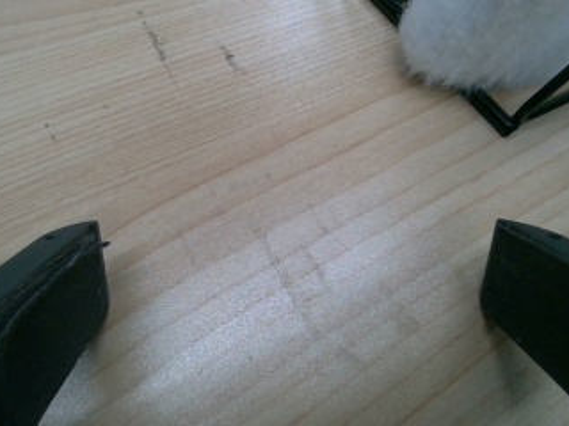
Prompt: Please tell me the depth of the surface at column 347, row 304 as seen from the camera.
Response: 0.100 m

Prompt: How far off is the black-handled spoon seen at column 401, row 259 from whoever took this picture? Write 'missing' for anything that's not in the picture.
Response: missing

Prompt: Do you have the table in sight? Answer yes or no.
Response: yes

